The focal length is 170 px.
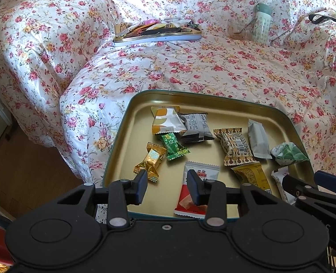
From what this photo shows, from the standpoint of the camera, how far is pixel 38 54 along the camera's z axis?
10.81 inches

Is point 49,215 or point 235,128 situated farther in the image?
point 235,128

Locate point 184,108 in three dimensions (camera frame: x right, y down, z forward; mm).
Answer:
(31, -52, 298)

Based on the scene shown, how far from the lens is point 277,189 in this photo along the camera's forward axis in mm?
204

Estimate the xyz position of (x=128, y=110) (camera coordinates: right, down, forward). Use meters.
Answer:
(-0.063, -0.042, 0.257)

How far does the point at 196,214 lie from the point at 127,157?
12.3 cm

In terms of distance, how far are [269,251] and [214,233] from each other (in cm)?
2.3

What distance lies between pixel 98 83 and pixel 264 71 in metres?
0.42

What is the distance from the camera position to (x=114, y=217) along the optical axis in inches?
2.46

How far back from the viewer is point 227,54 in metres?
0.42

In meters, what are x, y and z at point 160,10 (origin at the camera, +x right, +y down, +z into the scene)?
(-0.032, -0.531, 0.548)

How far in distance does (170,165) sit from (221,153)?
81 millimetres

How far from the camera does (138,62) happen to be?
1.281ft

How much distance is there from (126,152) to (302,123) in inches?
13.83

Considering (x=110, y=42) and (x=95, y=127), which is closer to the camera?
(x=95, y=127)

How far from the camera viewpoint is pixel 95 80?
35.0 cm

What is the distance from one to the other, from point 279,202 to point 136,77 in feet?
1.16

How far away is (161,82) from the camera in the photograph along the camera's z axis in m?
0.34

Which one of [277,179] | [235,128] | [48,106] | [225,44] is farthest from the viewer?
[225,44]

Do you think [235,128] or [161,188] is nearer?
[161,188]

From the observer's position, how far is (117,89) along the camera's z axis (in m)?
0.33

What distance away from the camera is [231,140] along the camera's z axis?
239 millimetres

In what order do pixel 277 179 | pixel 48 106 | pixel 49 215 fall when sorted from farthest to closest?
pixel 48 106 → pixel 277 179 → pixel 49 215
